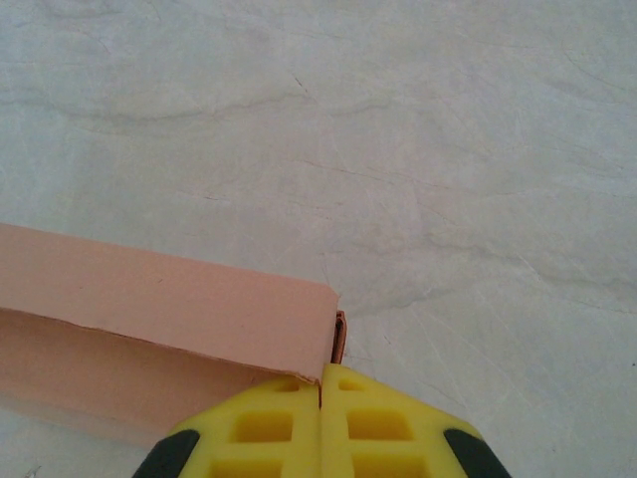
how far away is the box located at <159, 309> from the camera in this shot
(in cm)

~9.6 centimetres.

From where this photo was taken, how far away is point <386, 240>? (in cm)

~22.9 centimetres.

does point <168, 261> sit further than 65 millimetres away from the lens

Yes.

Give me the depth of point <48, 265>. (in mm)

~108 millimetres.

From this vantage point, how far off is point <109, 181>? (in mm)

~258 millimetres.

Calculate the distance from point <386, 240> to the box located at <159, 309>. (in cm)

~15.6 centimetres.

